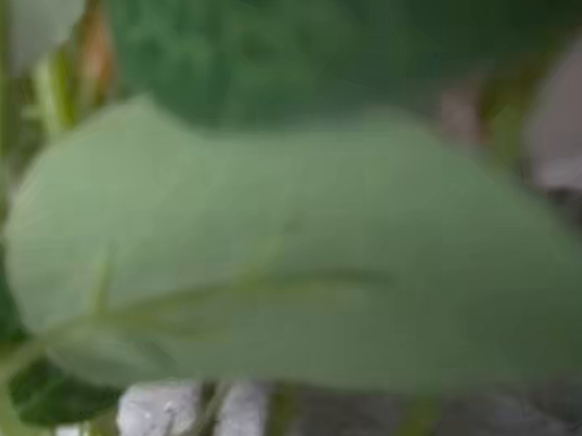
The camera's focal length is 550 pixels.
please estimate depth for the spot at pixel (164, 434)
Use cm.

About 12.5 centimeters from the camera.

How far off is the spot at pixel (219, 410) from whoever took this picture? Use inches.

Depth: 4.7 inches.

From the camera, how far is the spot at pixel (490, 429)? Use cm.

It's roughly 10.5 centimeters from the lens.

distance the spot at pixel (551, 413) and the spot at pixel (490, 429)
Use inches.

Around 0.3 inches, point to point.

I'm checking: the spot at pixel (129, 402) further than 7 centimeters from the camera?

yes

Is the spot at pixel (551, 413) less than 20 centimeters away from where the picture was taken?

yes

